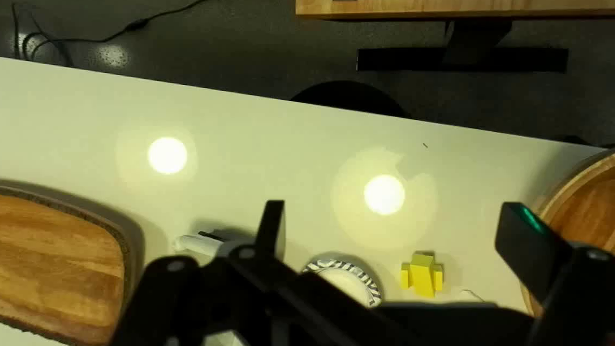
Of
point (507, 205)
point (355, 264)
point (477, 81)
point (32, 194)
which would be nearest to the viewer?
point (507, 205)

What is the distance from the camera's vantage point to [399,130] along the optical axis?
0.602 m

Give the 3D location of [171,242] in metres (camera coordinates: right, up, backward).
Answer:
(-0.247, -0.127, -0.727)

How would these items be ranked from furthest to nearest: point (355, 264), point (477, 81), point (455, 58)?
point (477, 81) > point (455, 58) > point (355, 264)

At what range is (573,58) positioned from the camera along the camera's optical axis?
120.0cm

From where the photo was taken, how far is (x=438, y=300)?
0.619 meters

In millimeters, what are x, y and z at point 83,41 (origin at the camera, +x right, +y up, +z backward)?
(-960, 566, -1722)

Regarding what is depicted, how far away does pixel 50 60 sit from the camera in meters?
1.778

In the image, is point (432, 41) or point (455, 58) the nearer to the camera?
point (455, 58)

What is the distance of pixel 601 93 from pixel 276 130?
1106 millimetres

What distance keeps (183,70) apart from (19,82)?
87.1 cm

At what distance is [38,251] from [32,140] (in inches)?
8.43

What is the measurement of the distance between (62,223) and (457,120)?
44.81 inches

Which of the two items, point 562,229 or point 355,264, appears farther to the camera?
point 355,264

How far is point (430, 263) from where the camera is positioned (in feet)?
1.932

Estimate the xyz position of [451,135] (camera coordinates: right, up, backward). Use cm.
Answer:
(21.3, 5.5, -58.5)

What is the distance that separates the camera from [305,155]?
2.115 ft

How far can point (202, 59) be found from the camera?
62.24 inches

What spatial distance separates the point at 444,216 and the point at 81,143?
0.663m

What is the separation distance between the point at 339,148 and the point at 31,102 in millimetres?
604

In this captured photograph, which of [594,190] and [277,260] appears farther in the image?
[594,190]

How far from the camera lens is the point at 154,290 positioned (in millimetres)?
98

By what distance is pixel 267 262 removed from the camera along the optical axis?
0.367ft
